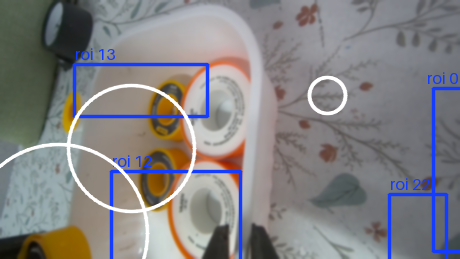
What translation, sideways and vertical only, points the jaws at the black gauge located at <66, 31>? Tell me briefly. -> 279 mm to the left and 83 mm up, roughly.
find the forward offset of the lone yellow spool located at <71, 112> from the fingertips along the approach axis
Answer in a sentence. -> The lone yellow spool located at <71, 112> is 200 mm ahead.
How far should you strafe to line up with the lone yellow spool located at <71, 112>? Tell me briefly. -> Just about 253 mm to the left.
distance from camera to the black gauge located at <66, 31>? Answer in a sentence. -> The depth is 305 mm.
